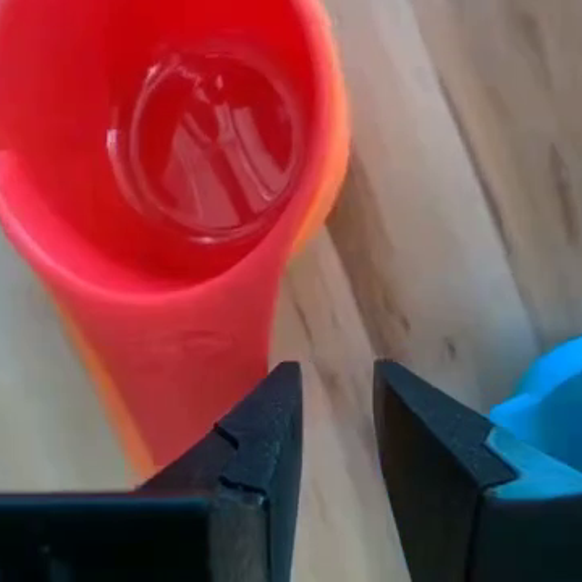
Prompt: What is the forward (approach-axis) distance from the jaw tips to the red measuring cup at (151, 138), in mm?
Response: About 67mm along the axis.

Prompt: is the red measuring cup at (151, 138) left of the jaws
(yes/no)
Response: Yes.

